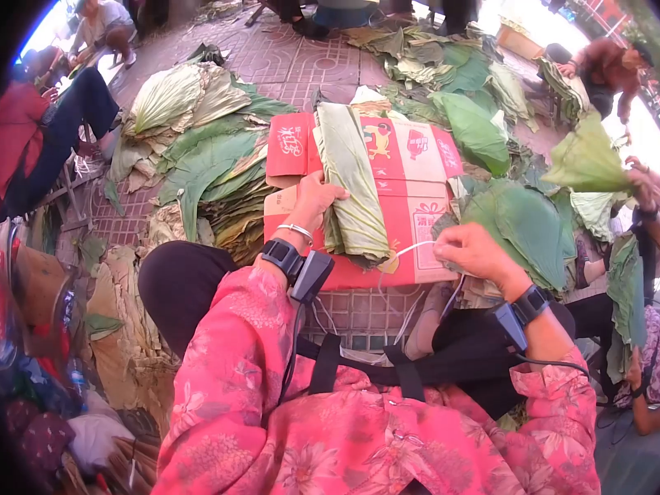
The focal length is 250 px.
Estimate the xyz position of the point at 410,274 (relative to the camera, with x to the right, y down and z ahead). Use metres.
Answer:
(0.157, 0.052, 0.480)

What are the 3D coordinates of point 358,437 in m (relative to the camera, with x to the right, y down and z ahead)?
(0.023, 0.179, 0.189)

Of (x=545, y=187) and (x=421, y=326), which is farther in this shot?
(x=545, y=187)

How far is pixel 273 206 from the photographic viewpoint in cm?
47.1

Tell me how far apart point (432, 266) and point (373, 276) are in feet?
0.43

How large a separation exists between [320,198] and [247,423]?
304 millimetres

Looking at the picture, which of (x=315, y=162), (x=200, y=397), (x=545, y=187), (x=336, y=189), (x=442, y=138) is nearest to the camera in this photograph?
(x=200, y=397)

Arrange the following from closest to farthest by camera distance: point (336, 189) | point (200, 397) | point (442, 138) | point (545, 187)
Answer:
point (200, 397) → point (336, 189) → point (442, 138) → point (545, 187)

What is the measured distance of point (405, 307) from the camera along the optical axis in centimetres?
67.6

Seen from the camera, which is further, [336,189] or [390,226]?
[390,226]

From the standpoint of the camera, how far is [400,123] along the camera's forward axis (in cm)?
55.5

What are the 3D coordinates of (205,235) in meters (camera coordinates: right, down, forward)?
(-0.308, -0.032, 0.574)

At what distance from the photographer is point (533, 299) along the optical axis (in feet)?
0.76

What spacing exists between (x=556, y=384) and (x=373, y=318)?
51.8cm

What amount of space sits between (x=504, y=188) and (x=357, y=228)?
41.7 centimetres

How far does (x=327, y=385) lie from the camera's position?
0.31 metres

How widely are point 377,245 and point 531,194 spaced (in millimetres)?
484

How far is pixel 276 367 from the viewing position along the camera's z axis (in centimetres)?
27.0

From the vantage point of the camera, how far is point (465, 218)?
19.20 inches

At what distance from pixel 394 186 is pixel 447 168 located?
0.524 ft

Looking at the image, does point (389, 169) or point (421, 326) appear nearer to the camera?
point (389, 169)

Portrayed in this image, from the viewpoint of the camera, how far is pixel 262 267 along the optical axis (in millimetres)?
307

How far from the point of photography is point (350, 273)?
0.47 m
